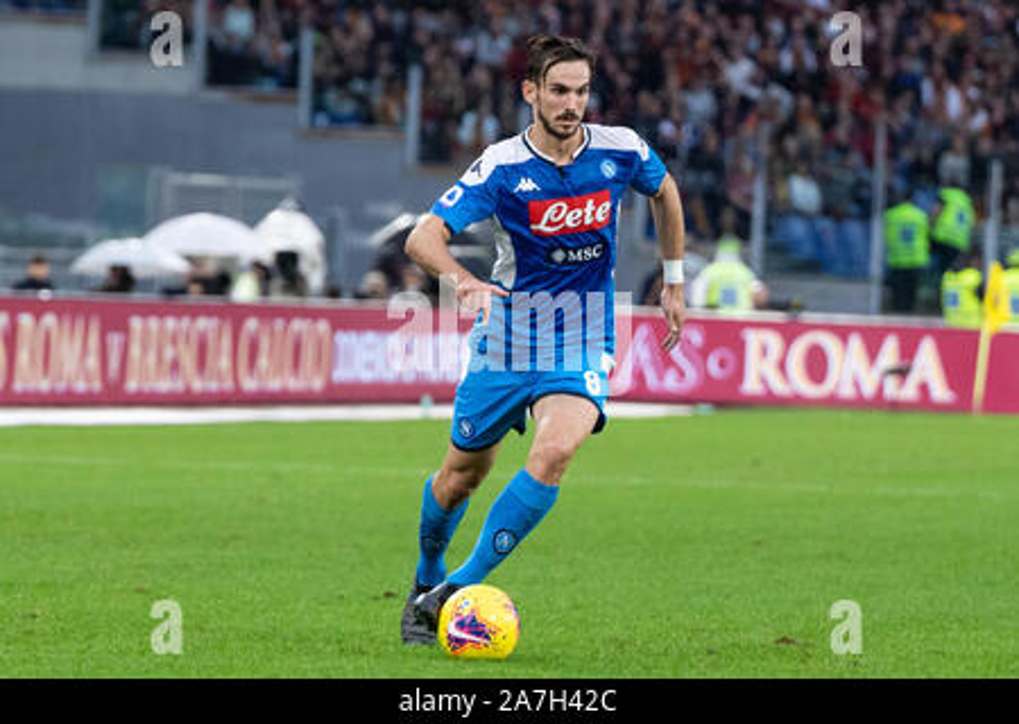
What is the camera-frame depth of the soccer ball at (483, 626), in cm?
842.2
